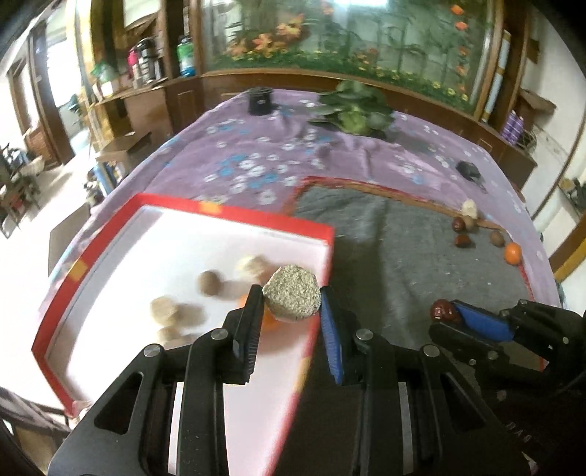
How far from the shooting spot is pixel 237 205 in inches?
11.05

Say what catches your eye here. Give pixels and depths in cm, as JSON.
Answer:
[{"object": "leafy plant", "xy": [355, 110], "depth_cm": 38.0}, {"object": "black cup", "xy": [259, 101], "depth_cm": 45.6}, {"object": "purple flowered cloth", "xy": [256, 161], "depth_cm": 34.4}, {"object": "red-rimmed white box", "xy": [234, 212], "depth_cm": 23.3}]

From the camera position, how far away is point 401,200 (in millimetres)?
285

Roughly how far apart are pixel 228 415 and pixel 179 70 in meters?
1.731

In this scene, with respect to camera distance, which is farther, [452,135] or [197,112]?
[197,112]

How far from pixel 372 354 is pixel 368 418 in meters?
0.027

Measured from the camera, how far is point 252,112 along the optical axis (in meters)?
0.480

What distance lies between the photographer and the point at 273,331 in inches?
6.68

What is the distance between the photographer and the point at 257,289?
11.3 cm

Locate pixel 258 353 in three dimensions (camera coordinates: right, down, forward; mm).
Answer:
(-25, 89, 157)

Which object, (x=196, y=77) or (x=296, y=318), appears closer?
(x=296, y=318)

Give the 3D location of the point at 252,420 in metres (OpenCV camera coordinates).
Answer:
(-0.027, 0.130, 0.122)

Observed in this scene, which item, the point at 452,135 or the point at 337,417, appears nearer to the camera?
the point at 337,417

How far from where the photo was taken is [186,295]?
18.7cm

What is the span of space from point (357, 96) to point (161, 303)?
17.07 inches

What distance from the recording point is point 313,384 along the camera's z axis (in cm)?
14.8

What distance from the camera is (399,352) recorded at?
2.78 inches

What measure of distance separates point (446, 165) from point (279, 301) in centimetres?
48.1
